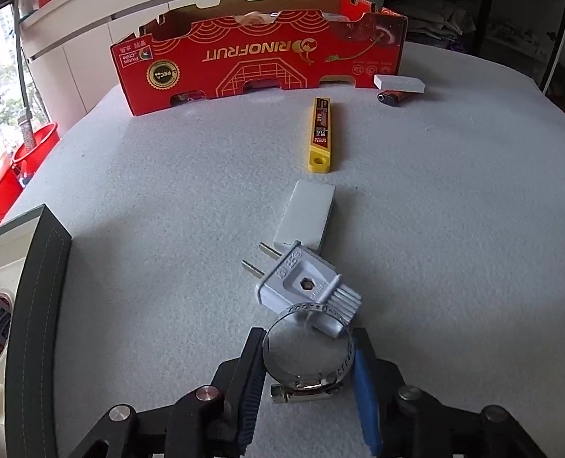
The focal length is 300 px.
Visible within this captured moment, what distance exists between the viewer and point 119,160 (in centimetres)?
22.8

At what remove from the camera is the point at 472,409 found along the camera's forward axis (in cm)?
9.4

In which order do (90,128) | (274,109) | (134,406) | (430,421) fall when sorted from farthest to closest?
(90,128) → (274,109) → (134,406) → (430,421)

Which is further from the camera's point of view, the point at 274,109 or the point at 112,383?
the point at 274,109

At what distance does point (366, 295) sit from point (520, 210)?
0.148m

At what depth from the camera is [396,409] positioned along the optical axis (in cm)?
6.8

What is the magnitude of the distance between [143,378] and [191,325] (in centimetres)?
3.6

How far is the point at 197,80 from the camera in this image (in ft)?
0.868

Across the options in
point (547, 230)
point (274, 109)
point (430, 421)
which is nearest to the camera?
point (430, 421)

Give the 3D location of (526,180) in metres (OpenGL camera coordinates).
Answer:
(0.208, 0.050, -0.191)

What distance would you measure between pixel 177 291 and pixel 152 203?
0.074 meters

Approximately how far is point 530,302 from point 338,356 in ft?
0.397

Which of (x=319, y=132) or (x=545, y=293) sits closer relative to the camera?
(x=545, y=293)

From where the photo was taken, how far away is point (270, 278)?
12.6 cm

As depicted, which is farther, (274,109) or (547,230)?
(274,109)

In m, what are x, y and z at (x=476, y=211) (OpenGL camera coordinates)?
(0.129, 0.016, -0.168)

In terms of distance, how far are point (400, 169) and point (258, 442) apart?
188 millimetres

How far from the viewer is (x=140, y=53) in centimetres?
22.8

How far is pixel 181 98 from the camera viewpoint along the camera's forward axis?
0.282 m

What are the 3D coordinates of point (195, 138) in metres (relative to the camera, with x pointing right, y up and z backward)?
(-0.073, 0.077, -0.234)

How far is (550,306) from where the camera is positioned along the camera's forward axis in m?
0.119

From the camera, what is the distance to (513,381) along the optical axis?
0.098 meters

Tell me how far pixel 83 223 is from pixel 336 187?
181 millimetres
